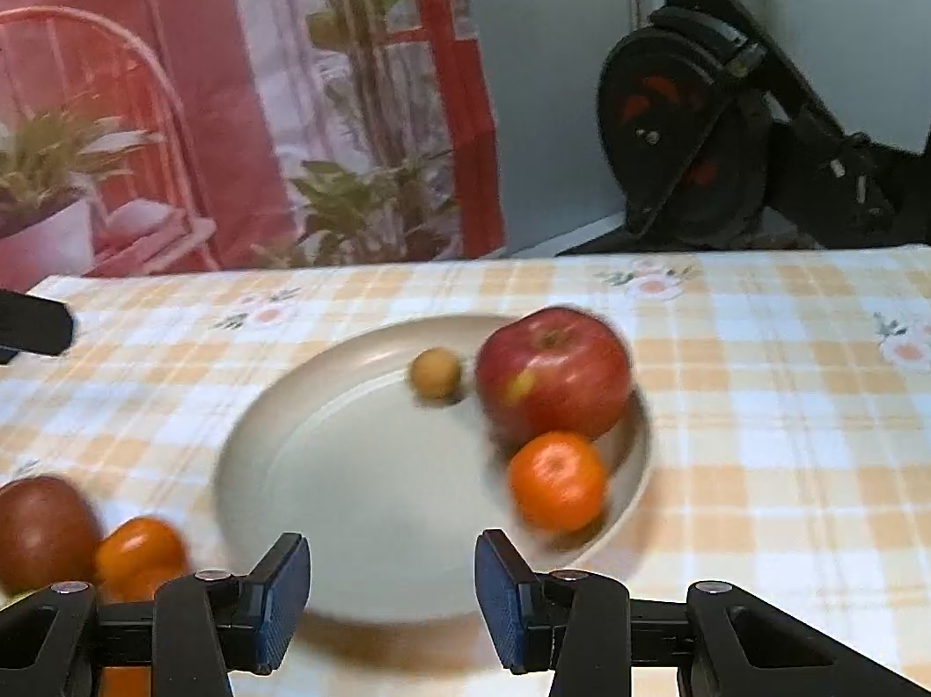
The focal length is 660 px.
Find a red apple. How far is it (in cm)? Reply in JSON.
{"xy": [556, 370], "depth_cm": 25.6}
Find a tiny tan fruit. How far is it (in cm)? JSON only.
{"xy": [434, 374], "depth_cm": 33.1}
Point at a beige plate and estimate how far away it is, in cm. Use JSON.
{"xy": [390, 482], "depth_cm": 29.9}
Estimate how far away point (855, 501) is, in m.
0.23
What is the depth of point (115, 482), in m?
0.34
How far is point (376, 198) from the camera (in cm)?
93.6
